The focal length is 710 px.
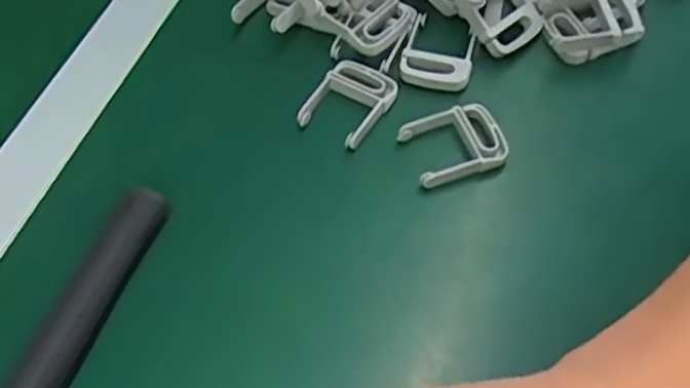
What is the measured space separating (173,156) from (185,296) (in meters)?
0.089

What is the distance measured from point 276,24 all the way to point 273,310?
0.173 metres

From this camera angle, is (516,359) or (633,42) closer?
(516,359)

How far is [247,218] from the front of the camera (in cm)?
34.5

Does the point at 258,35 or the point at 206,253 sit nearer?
the point at 206,253

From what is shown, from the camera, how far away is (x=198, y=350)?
320 mm

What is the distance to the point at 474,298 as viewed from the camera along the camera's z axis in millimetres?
330

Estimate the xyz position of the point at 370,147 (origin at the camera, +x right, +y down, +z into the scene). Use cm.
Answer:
(1.3, -2.5, 37.8)

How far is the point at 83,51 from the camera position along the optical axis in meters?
0.450

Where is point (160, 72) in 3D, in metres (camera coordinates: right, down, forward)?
(-0.110, -0.073, 0.422)

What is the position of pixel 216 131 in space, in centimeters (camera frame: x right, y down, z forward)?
(-7.1, -3.4, 39.0)

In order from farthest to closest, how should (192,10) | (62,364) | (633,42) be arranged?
(192,10) > (633,42) > (62,364)

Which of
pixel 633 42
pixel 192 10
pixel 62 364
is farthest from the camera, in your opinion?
pixel 192 10

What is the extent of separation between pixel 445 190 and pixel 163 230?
0.142 m

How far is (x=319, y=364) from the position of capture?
12.35 inches

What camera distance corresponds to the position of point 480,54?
40.3 centimetres

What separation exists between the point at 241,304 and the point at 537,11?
0.781 ft

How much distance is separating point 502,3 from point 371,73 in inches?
3.72

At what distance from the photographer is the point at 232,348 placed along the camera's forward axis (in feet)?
1.049

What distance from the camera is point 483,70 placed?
1.311ft

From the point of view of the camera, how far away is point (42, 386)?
0.996ft

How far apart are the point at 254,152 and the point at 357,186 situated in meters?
0.061

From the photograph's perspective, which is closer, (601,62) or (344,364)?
(344,364)
